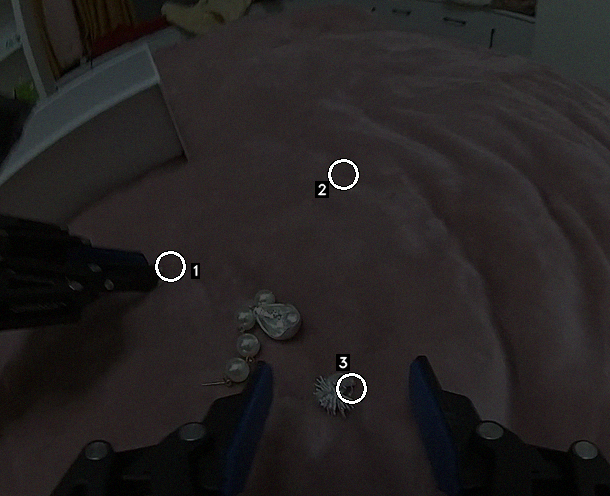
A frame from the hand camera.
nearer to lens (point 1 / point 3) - Point 3
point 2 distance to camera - 9.7 inches
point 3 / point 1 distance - 5.7 inches
